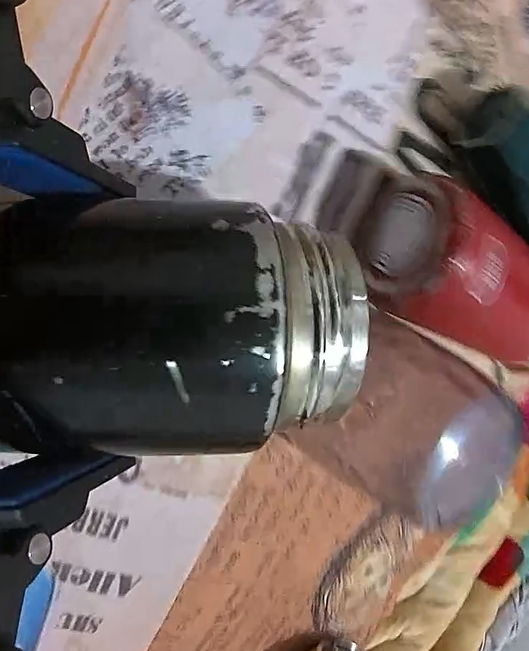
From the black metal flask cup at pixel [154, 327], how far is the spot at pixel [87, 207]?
The real-world distance between the black metal flask cup at pixel [154, 327] and the spot at pixel [87, 207] is approximately 0.034 m.
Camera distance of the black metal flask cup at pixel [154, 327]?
The scene depth at the black metal flask cup at pixel [154, 327] is 0.082 m.
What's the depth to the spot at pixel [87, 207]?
The range from the camera to the spot at pixel [87, 207] is 0.090 m.
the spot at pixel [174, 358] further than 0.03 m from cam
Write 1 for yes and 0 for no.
1
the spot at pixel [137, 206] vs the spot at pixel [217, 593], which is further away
Of the spot at pixel [137, 206] and the spot at pixel [217, 593], the camera is farther from the spot at pixel [217, 593].
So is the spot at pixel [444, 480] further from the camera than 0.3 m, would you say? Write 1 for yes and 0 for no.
0
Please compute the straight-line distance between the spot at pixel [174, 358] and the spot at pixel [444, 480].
The distance of the spot at pixel [174, 358] from the spot at pixel [444, 480] is about 0.106 m.
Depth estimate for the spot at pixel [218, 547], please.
From the viewpoint of this photo, the spot at pixel [218, 547] is 0.208 m away.
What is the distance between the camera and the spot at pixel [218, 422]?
From where the picture was taken, the spot at pixel [218, 422] is about 0.091 m away.
